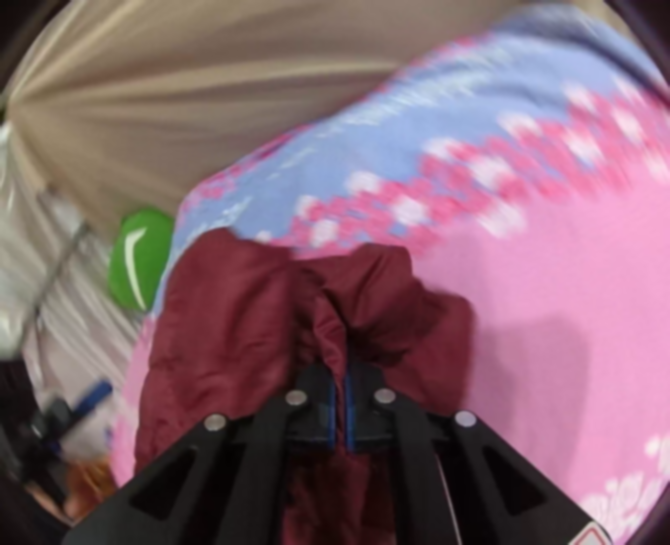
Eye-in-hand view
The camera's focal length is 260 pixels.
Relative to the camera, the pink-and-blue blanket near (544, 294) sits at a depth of 117 mm.
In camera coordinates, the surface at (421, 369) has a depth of 115 mm.
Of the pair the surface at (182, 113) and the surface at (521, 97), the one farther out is the surface at (182, 113).
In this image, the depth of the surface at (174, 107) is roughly 376 mm.
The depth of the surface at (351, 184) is 300 mm.
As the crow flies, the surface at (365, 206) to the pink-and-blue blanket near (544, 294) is 203 mm.
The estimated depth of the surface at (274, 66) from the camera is 332 mm.
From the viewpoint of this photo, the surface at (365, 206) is 274 mm away.
